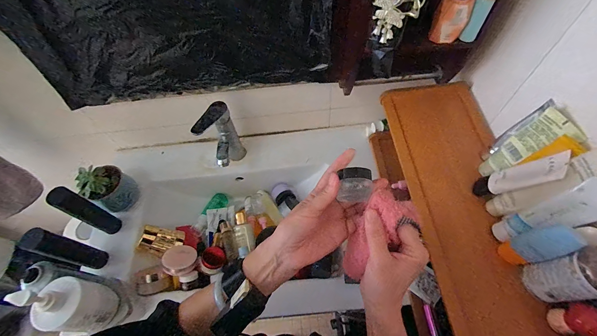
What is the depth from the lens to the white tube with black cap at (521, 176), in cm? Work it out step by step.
Opposite edges: (472, 192), (569, 163)
Physical size across the line of sight ≈ 15.5 cm
Apparent size = √((569 - 472)² + (192 - 163)²) = 101 px
Focal length ≈ 280 px
Depth = focal length × physical size / apparent size = 280 × 15.5 / 101 = 43.0 cm
